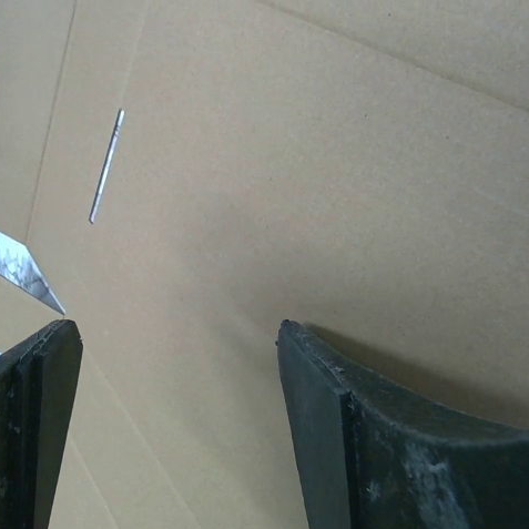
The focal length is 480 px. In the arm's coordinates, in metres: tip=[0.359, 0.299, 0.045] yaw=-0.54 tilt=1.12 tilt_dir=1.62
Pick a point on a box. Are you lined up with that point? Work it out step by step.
Box: at (383, 163)
Where the gripper would land if it went straight down: (246, 321)
Gap right in the picture ~ 0.052 m
Gap up in the picture ~ 0.047 m
Picture right, in the arm's axes = (cos(yaw), sin(yaw)) = (cos(-0.54), sin(-0.54)) = (0.858, -0.514)
Picture up, in the arm's axes = (-sin(yaw), cos(yaw)) = (0.514, 0.858)
Move = gap right * picture right + gap up * picture up = 0.052 * (0.858, -0.514) + 0.047 * (0.514, 0.858) = (0.069, 0.014) m
Target = tip + move = (0.359, 0.299) + (0.069, 0.014) = (0.428, 0.313) m
Length of the move = sqrt(0.069**2 + 0.014**2) = 0.070 m
Lined up (within 0.02 m)? 0.070 >= 0.02, so no
